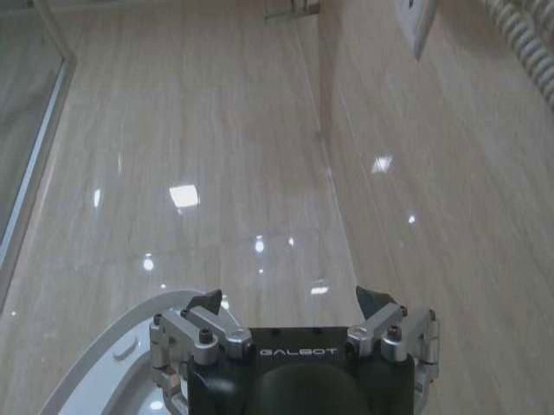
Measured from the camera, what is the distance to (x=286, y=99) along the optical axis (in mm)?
1122

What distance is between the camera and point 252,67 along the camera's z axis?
3.905 feet

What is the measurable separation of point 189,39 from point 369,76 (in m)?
0.96

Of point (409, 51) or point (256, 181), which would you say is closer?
point (409, 51)

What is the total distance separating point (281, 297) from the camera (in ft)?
2.72

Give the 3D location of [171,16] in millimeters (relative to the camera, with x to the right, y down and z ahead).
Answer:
(-530, -717, 1326)

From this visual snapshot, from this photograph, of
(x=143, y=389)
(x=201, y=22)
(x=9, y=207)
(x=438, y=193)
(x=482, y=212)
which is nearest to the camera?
(x=482, y=212)

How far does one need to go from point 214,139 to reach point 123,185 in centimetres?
33.7

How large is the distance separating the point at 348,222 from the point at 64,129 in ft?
3.56

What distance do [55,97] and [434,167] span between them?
1307mm

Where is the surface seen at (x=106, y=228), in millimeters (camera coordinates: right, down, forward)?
(-568, 33, 895)

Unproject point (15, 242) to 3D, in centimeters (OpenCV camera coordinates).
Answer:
(-81.1, 6.2, 83.0)

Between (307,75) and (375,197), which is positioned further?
(307,75)

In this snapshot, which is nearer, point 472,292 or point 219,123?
point 472,292

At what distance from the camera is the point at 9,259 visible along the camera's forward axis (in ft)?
2.68

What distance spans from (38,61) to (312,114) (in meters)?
1.11

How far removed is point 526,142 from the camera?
280mm

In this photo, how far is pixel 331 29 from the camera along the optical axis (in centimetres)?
82.9

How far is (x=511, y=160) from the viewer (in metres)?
0.30

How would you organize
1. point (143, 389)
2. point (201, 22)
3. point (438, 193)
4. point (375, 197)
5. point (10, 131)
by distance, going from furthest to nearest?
point (201, 22) → point (10, 131) → point (375, 197) → point (143, 389) → point (438, 193)

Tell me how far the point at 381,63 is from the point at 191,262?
66.0cm

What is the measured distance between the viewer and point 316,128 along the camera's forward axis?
1.07 m

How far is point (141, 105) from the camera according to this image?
110.0 centimetres
